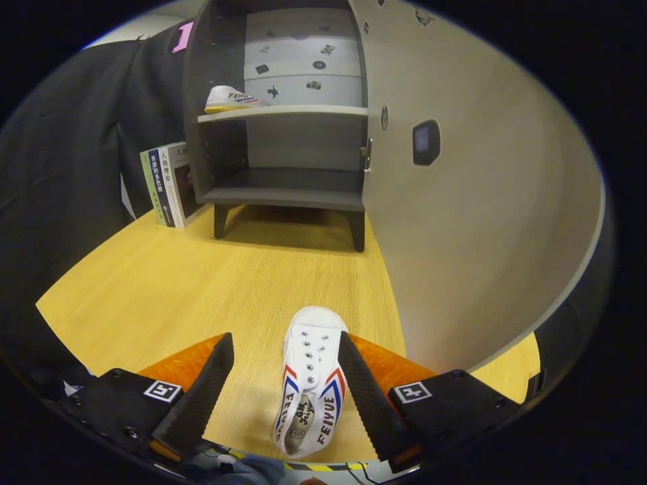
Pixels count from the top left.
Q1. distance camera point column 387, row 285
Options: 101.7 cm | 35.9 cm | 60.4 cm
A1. 35.9 cm

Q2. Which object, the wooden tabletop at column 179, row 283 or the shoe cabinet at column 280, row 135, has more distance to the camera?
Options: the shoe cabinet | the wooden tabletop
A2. the shoe cabinet

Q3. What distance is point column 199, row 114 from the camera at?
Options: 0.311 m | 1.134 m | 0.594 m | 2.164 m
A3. 0.311 m

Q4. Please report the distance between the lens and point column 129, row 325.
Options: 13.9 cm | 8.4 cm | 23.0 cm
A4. 23.0 cm

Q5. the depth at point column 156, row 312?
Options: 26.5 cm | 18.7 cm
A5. 26.5 cm

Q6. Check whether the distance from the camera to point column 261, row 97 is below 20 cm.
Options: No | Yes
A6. No

